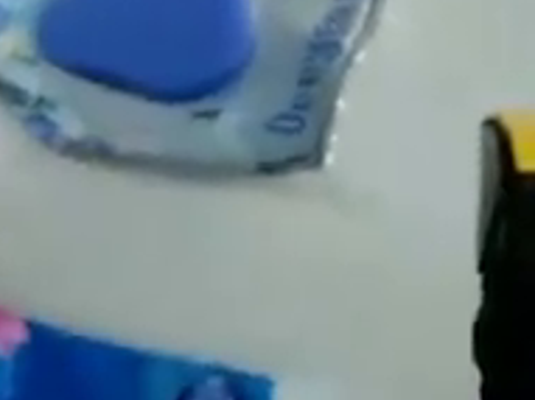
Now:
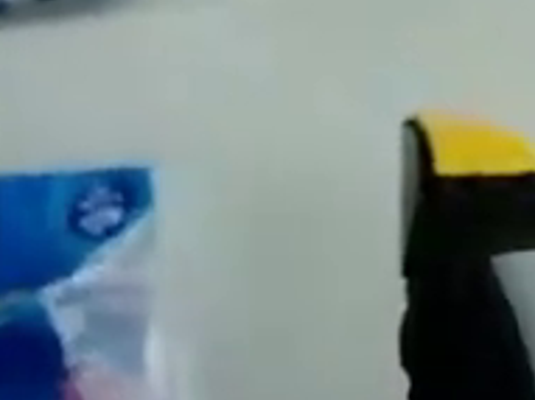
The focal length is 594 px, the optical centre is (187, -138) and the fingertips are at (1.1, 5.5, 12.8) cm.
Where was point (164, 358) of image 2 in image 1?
out of view
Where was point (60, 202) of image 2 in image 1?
[160, 388]
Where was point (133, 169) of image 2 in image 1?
[253, 376]
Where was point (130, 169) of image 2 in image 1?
[249, 375]
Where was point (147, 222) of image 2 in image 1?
out of view
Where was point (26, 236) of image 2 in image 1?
out of view
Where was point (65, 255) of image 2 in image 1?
out of view
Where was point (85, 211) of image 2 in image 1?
out of view
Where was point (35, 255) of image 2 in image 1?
out of view
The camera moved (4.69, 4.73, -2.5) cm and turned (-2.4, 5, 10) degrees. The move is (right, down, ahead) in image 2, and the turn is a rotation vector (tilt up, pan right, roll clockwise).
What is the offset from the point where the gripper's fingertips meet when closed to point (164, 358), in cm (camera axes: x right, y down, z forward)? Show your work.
In image 1: out of view, so can't triangulate
Depth ≈ 11.5 cm
Right of the camera ≈ -0.6 cm
Down from the camera ≈ 13.0 cm
Offset = (right, down, depth) - fingertips = (-0.6, 13.0, 11.5) - (1.1, 5.5, 12.8) = (-1.7, 7.5, -1.3) cm
Would closing now pinch that exact spot? no
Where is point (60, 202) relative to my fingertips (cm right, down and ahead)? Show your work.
In image 1: (160, 388)
Lens distortion: too large to triangulate
Depth ≈ 15.4 cm
Right of the camera ≈ -3.8 cm
Down from the camera ≈ 10.2 cm
Offset = (right, down, depth) - fingertips = (-3.8, 10.2, 15.4) - (1.1, 5.5, 12.8) = (-4.9, 4.7, 2.6) cm
Would closing now pinch that exact spot? no
